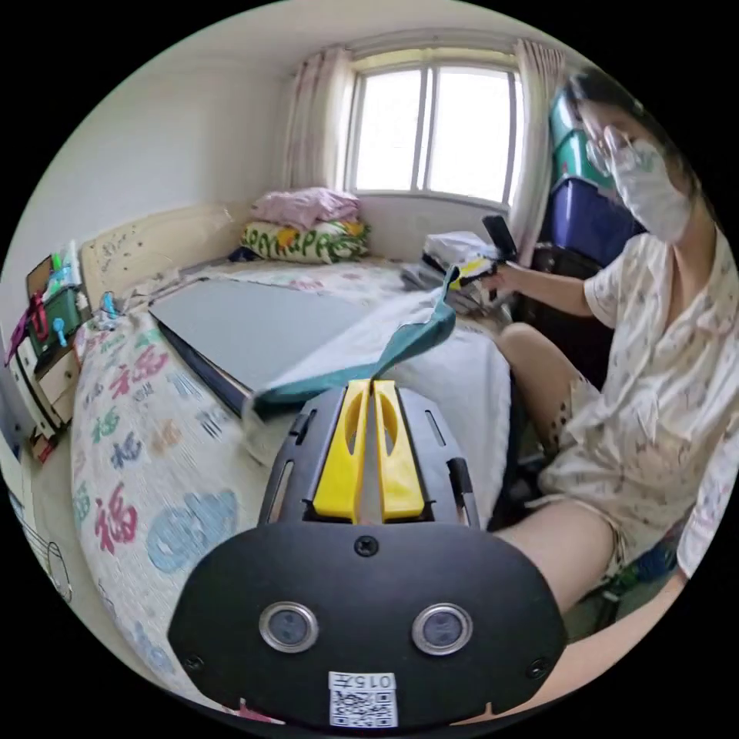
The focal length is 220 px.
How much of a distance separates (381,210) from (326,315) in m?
1.690

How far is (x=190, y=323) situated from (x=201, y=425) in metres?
0.588

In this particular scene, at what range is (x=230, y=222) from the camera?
1.734m

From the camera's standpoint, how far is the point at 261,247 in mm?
1690

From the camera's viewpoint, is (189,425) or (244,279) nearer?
(189,425)

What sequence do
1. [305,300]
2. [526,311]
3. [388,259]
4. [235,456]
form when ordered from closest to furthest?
[235,456] < [305,300] < [526,311] < [388,259]

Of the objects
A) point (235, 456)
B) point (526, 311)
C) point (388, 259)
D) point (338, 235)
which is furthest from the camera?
point (388, 259)

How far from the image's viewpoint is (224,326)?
0.643 meters

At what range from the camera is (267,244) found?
5.371 feet

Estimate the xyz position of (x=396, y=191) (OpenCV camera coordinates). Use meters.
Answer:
(0.224, -1.784, 1.609)

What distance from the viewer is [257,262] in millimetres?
1721

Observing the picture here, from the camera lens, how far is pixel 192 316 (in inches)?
28.20

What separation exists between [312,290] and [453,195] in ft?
5.064

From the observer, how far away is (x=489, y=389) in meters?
0.485

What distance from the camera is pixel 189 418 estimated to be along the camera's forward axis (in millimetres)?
359

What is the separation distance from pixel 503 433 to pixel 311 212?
1907mm

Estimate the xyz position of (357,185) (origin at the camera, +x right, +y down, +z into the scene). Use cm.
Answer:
(-17.8, -218.8, 187.8)

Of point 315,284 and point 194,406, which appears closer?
point 194,406

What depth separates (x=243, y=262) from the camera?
1778mm

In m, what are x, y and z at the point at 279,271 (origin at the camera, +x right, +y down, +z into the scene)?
(-0.686, -0.781, 1.386)

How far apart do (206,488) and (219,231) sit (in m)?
2.668

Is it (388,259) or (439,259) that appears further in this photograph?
(388,259)

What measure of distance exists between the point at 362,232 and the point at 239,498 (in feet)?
7.136
